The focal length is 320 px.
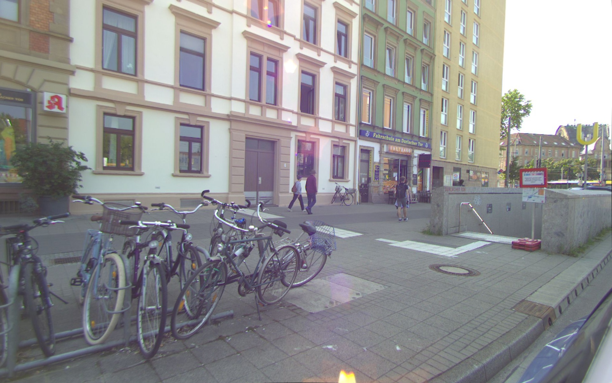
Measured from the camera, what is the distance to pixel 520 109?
4873 cm

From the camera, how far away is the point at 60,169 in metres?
9.16

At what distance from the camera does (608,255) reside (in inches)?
260

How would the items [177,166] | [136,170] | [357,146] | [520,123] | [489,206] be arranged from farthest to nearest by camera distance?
[520,123]
[357,146]
[177,166]
[136,170]
[489,206]

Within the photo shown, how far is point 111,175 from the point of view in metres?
10.9

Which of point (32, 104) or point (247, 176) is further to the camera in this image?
point (247, 176)

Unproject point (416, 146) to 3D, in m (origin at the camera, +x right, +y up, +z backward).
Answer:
(8.48, 2.92, -23.50)

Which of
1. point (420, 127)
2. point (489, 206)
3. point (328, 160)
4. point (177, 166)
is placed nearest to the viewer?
point (489, 206)

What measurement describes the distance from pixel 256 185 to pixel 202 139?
3.25 metres

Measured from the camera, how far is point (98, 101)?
34.8 ft

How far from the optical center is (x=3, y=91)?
9.00 metres

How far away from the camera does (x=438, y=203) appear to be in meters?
8.86

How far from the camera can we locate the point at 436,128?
25.4m

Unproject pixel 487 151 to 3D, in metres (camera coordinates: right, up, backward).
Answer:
(19.05, 3.60, -32.46)

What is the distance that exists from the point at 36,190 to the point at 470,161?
3148 cm

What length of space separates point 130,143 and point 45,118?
2.65 meters

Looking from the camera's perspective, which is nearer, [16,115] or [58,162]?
[58,162]

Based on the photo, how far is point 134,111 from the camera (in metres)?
11.3

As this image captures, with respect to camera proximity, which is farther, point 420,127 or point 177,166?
point 420,127

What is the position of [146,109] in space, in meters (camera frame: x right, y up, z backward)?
(-5.69, 2.75, -11.59)

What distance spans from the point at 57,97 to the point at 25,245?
8323mm

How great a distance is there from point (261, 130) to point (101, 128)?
6.35 metres

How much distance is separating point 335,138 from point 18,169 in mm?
13694
